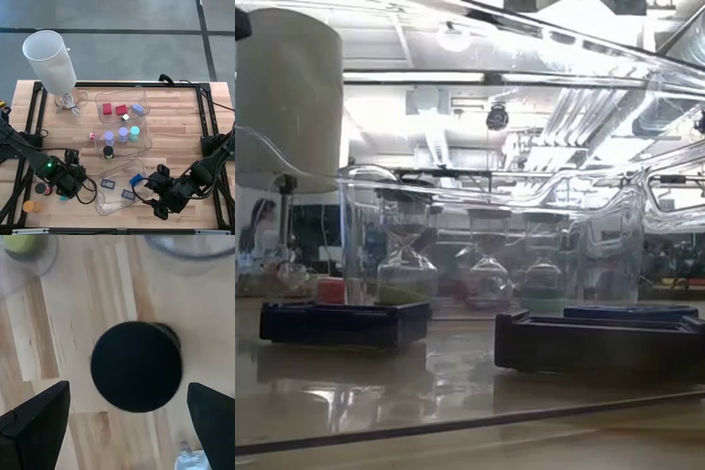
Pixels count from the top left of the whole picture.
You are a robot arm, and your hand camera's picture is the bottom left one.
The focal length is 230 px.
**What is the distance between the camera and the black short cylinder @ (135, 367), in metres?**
roughly 0.112 m

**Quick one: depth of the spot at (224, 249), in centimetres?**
roughly 18.6 cm

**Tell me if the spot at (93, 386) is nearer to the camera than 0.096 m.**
no

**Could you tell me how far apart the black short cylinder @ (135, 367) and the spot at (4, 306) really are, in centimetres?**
roughly 18.6 cm

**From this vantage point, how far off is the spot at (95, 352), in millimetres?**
roughly 117 mm

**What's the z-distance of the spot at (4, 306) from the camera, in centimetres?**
roughly 23.7 cm

